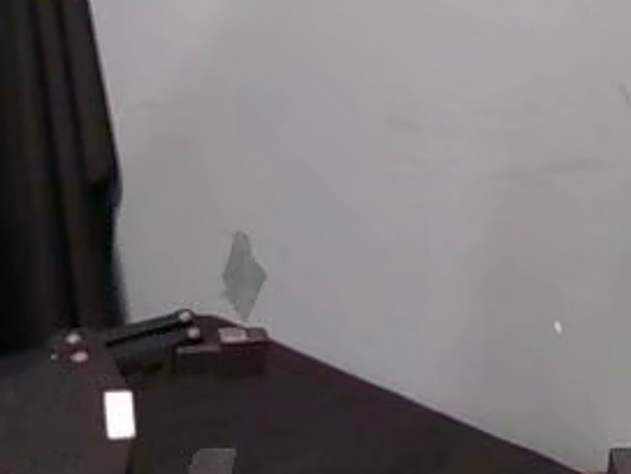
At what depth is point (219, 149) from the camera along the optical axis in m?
0.79

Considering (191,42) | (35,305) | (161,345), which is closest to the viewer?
(161,345)

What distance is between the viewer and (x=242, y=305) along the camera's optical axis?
0.80 metres

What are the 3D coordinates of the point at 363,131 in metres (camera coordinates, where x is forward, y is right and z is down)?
(0.624, 0.033, -0.073)

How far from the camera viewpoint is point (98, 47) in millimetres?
943

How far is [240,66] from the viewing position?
73.6 centimetres

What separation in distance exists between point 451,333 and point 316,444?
0.11 meters

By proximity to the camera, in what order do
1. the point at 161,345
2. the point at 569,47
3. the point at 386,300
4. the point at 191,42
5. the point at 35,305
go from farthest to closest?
the point at 35,305 > the point at 191,42 > the point at 386,300 > the point at 569,47 > the point at 161,345

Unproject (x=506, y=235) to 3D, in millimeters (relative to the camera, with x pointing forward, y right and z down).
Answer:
(522, 111, -1)

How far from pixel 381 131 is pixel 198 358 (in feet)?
1.03

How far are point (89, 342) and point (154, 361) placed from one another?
0.074 feet

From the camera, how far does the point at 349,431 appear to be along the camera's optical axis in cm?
54.5

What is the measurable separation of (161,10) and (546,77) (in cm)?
44.6

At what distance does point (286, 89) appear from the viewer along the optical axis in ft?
2.26

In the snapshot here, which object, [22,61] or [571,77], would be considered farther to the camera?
[22,61]

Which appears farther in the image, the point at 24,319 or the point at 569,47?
the point at 24,319

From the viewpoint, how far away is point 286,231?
0.72m

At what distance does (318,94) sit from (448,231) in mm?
159

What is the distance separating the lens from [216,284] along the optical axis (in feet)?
2.72

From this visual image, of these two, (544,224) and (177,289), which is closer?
(544,224)

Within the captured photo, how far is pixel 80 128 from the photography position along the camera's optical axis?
0.92 metres

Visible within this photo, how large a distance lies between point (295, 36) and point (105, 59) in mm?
335

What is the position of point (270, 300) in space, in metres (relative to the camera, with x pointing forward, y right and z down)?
(0.760, -0.036, 0.052)
